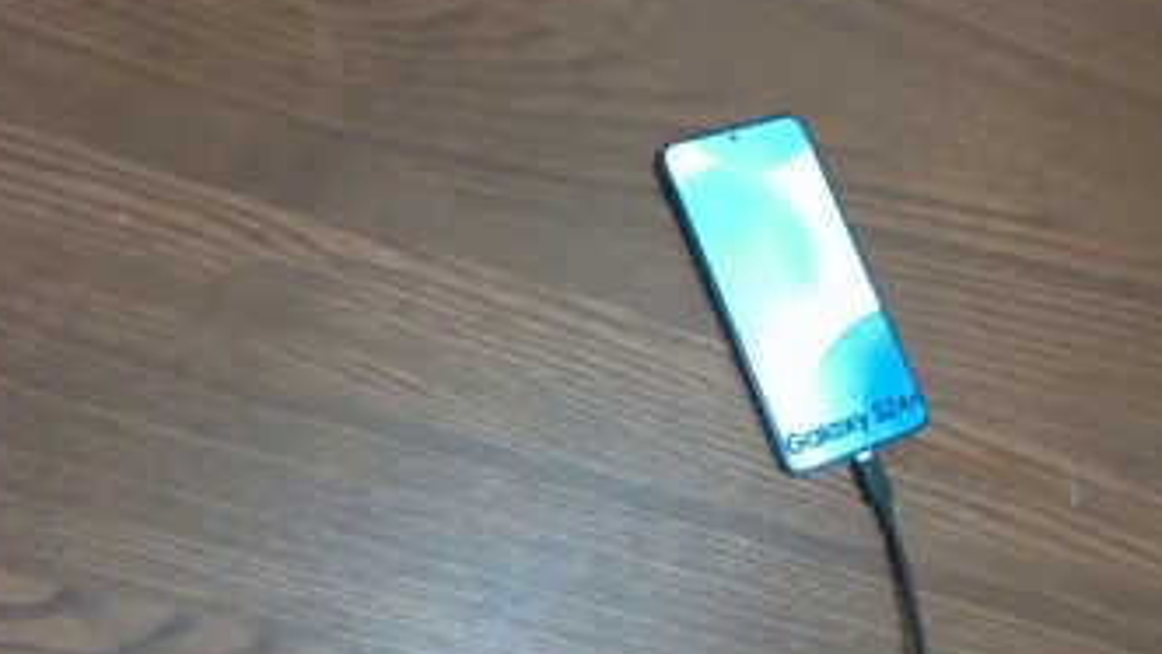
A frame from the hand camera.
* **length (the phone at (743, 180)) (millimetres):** 153
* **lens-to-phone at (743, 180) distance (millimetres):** 506
